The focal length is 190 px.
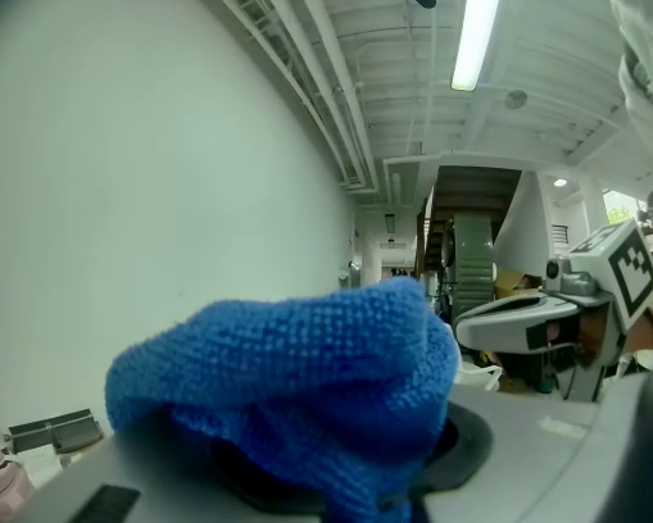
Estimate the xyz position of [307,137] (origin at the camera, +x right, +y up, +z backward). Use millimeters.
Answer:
(-209, 1267, -1818)

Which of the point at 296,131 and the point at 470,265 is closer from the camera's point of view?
the point at 296,131

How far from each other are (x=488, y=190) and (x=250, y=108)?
10.388 ft

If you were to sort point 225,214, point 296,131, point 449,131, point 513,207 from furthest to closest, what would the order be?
point 513,207 > point 449,131 > point 296,131 > point 225,214

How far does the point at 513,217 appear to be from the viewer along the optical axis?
2.419 m

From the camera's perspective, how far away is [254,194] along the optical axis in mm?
1160

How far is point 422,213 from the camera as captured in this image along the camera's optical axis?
3735 millimetres

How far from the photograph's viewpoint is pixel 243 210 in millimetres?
1071

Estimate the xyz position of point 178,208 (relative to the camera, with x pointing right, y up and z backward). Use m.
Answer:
(-0.617, 0.230, -0.705)

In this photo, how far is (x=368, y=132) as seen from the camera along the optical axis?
2.136 meters

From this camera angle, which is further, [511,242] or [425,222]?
[425,222]

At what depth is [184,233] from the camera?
28.81 inches

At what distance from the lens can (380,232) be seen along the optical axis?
483.1 centimetres

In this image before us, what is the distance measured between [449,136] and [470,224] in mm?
1139

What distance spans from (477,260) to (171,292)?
2777 millimetres

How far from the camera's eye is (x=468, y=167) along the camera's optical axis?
7.031ft

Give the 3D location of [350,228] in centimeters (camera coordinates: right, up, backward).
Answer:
(43.6, 59.6, -346.4)

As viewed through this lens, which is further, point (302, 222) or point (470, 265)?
point (470, 265)

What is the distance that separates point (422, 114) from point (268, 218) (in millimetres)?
1967

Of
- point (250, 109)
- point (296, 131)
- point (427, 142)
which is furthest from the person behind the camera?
point (427, 142)

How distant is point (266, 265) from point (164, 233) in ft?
2.206

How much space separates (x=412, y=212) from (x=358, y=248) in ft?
4.825

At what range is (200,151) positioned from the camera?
2.562ft
